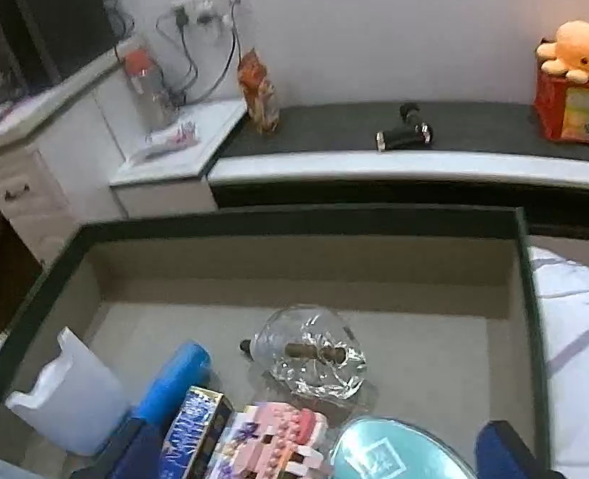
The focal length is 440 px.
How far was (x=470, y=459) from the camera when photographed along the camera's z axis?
16.4 cm

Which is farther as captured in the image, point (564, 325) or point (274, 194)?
point (274, 194)

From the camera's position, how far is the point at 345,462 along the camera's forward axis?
5.78 inches

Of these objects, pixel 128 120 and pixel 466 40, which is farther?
pixel 128 120

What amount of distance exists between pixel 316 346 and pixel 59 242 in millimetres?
1137

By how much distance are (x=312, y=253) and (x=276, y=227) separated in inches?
0.99

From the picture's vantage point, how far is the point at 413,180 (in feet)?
2.895

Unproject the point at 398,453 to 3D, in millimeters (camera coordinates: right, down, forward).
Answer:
(38, 77, 144)

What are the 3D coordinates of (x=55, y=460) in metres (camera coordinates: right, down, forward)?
(-0.142, 0.122, 0.206)

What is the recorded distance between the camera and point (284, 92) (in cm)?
123.9

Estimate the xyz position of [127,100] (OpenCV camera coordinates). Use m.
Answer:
(-0.481, -0.414, 1.178)

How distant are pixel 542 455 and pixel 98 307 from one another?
28.9cm

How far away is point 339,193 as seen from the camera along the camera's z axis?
96.0 centimetres

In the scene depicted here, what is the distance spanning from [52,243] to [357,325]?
113.6 centimetres

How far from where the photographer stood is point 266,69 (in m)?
1.202

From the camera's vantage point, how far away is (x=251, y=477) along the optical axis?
0.153 metres

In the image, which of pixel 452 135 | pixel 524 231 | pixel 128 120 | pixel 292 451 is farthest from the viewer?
pixel 128 120

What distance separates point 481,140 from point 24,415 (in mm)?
979

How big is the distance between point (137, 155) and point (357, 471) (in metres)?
1.174

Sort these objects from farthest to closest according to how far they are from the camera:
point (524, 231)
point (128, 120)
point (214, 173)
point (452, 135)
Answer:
1. point (128, 120)
2. point (214, 173)
3. point (452, 135)
4. point (524, 231)

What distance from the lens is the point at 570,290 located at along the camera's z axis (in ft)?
0.717

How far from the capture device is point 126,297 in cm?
29.9

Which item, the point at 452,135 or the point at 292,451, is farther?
the point at 452,135
